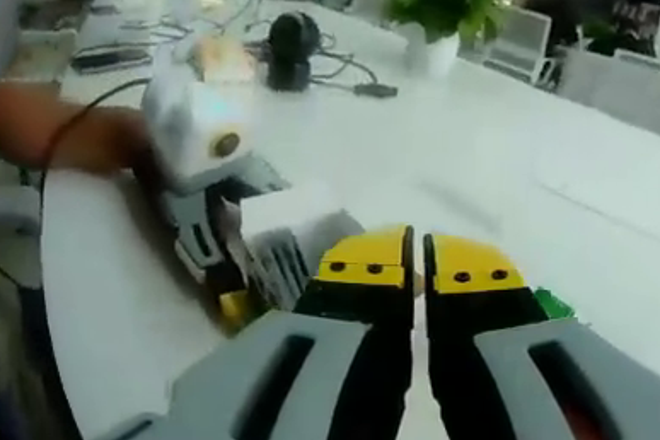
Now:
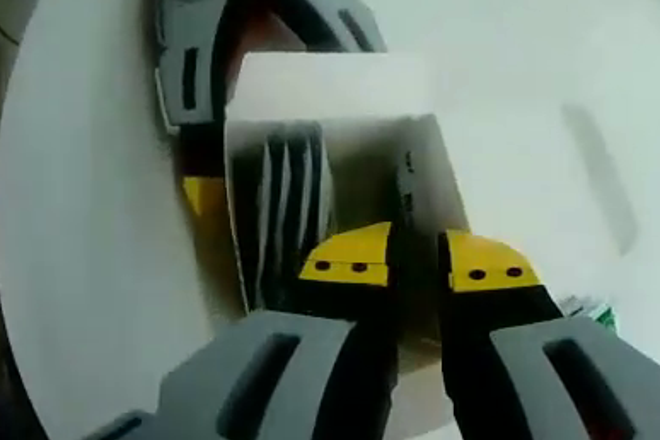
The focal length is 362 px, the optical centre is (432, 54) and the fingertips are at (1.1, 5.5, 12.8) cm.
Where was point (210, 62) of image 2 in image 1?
[209, 229]
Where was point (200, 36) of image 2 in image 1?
[197, 216]
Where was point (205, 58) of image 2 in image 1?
[205, 228]
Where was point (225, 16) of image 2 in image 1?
[207, 203]
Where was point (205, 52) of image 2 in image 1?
[204, 224]
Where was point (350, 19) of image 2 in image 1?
[279, 187]
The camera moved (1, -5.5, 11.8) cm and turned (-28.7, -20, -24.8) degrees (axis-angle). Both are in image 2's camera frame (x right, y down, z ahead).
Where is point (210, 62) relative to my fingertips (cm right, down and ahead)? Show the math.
Same point in image 1: (209, 229)
Lens distortion: too large to triangulate
Estimated depth ≈ 13.6 cm
Right of the camera ≈ -9.7 cm
Down from the camera ≈ 0.3 cm
From the fingertips = (right, down, depth) - fingertips = (-9.7, 0.3, 13.6) - (1.1, 5.5, 12.8) = (-10.8, -5.2, 0.8) cm
Between the fingers? no
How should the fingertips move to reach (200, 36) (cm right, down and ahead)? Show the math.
Same point in image 1: (197, 216)
Lens distortion: too large to triangulate
Estimated depth ≈ 13.5 cm
Right of the camera ≈ -10.2 cm
Down from the camera ≈ -0.8 cm
From the fingertips = (right, down, depth) - fingertips = (-10.2, -0.8, 13.5) - (1.1, 5.5, 12.8) = (-11.3, -6.3, 0.7) cm
Between the fingers? no
